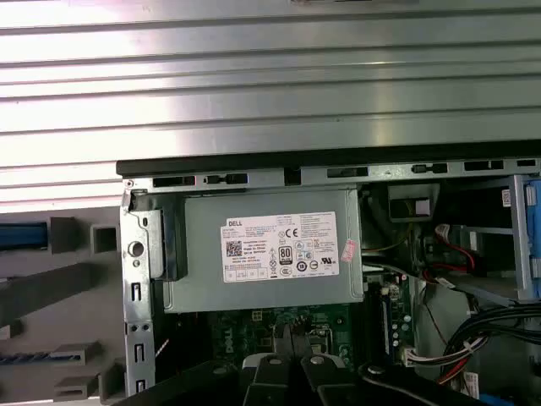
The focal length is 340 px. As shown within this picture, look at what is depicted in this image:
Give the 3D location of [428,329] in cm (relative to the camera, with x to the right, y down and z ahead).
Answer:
(17.4, 13.2, 36.2)

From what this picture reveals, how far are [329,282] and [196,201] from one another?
0.339 feet

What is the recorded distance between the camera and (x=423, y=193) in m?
0.23

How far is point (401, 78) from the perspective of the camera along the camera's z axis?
0.39 m

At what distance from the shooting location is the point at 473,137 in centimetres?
38.8

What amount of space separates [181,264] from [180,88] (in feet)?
0.80

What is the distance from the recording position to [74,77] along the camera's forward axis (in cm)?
38.1

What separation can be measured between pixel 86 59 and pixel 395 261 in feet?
1.37

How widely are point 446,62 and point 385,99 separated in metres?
0.09

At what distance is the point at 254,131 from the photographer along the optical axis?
384 millimetres

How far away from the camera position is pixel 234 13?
385 mm

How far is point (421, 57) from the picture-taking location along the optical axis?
0.39 m

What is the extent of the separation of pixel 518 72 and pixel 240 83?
32.8 centimetres

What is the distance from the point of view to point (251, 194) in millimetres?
223

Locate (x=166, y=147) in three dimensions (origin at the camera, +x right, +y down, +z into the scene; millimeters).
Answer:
(-118, -69, 382)

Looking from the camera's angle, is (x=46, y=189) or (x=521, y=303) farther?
(x=46, y=189)

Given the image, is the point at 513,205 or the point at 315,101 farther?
the point at 315,101

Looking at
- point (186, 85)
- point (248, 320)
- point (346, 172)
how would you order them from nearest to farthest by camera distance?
1. point (346, 172)
2. point (248, 320)
3. point (186, 85)

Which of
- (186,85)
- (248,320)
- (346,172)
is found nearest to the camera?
(346,172)

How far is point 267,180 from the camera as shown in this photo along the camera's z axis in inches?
8.48

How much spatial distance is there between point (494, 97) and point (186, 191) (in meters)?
0.38

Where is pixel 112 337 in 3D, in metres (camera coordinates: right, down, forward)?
(-0.173, 0.143, 0.368)

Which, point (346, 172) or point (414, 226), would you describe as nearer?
point (346, 172)
